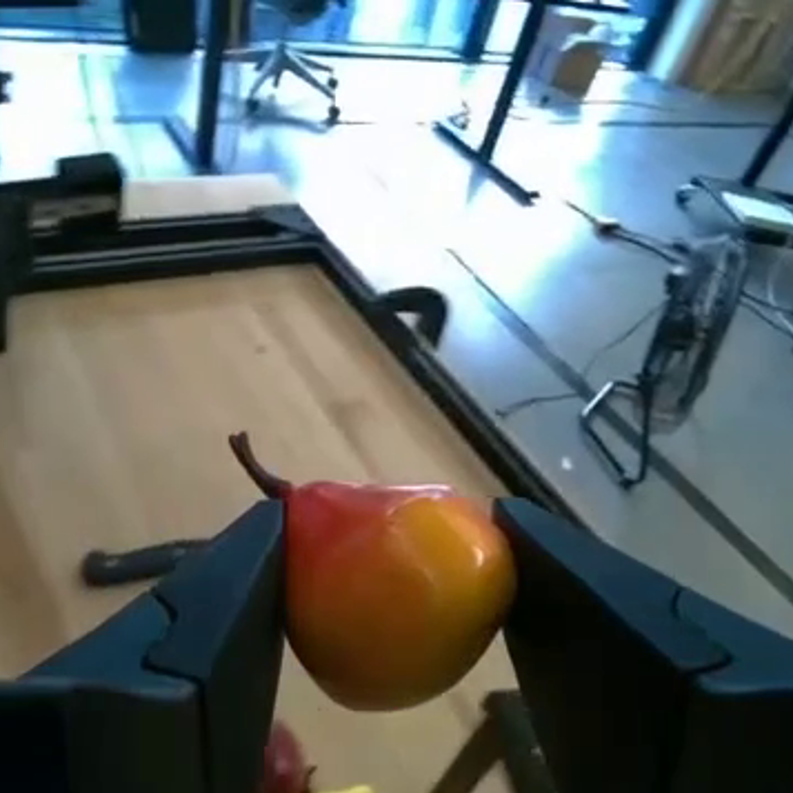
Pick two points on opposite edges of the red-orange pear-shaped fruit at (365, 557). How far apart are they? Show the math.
Actual size ≈ 2.7 cm
Endpoints: (288, 581), (490, 520)
Size in pixels = sqrt((490 - 288)^2 + (581 - 520)^2) = 211 px
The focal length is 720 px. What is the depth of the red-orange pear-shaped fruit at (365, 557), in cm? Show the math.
Depth = focal length * actual size / size in pixels = 720 * 2.7 / 211 = 9.2 cm
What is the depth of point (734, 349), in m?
2.618
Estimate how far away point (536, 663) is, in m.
0.087
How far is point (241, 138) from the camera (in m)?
3.045
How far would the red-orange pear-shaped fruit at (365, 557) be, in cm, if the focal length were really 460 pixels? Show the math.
Depth = focal length * actual size / size in pixels = 460 * 2.7 / 211 = 5.9 cm
